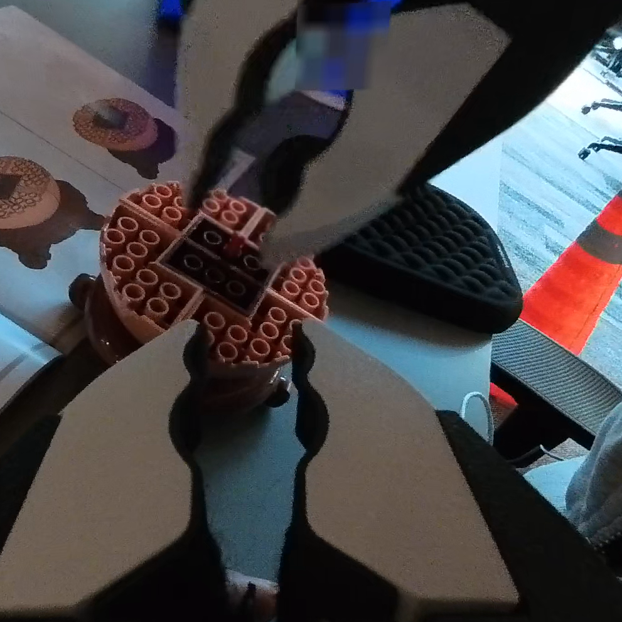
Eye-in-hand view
In the real scene, the surface at (x=464, y=470) and the surface at (x=477, y=221) are separated by 33.5 centimeters, point to point.
In the real scene, the surface at (x=546, y=52) and the surface at (x=81, y=606) are separated by 13.1 centimeters, point to point.
In the real scene, the surface at (x=196, y=213) and the surface at (x=468, y=350) are separated by 19.6 centimeters, point to point.
Relative to the camera, the surface at (x=81, y=606) sits at a depth of 5.6 centimeters.
From the camera, the surface at (x=196, y=213) is more distant than the surface at (x=546, y=52) by 6.5 centimeters.
The camera sees the surface at (x=477, y=221) at a depth of 39.3 centimeters.
The range from the camera to the surface at (x=464, y=470) is 8.3 centimeters.
Along the camera's viewing axis, the surface at (x=37, y=319) is 18.1 centimeters out.
